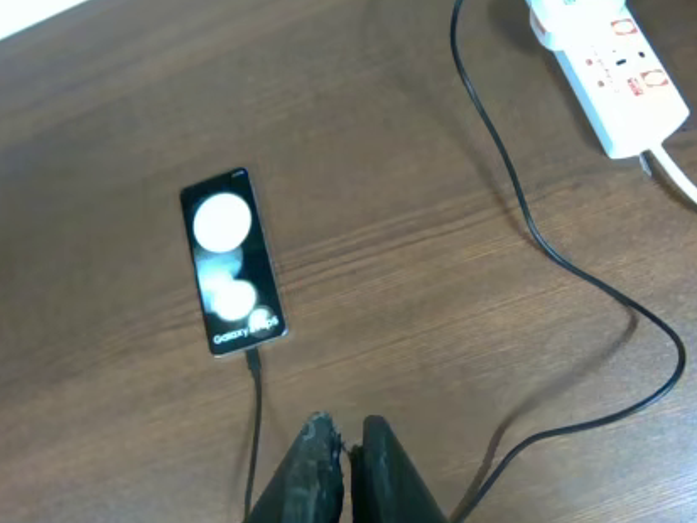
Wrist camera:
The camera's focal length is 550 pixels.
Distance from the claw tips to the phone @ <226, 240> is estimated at 42 cm.
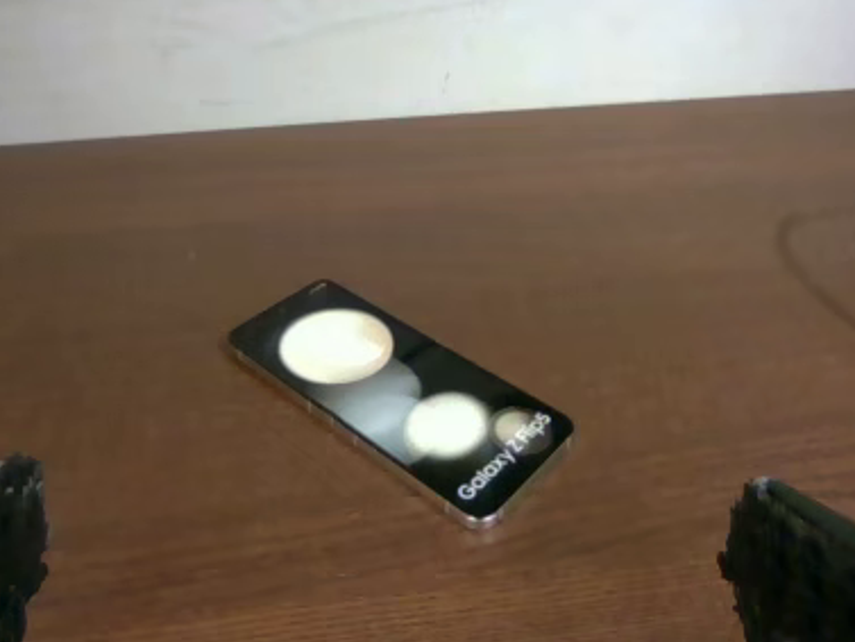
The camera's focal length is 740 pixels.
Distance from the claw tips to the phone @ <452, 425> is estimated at 23 cm.
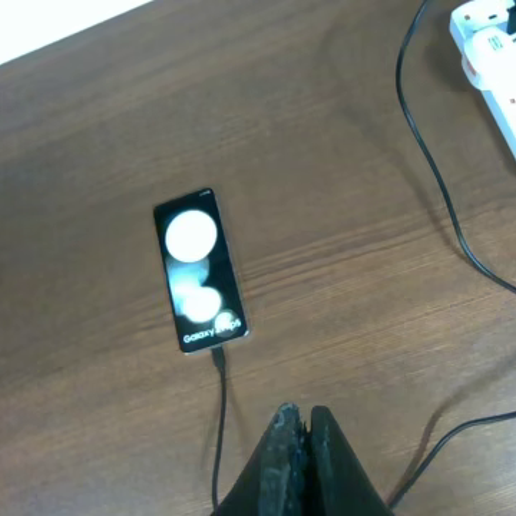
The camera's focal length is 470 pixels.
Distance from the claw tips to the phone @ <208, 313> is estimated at 38 cm.
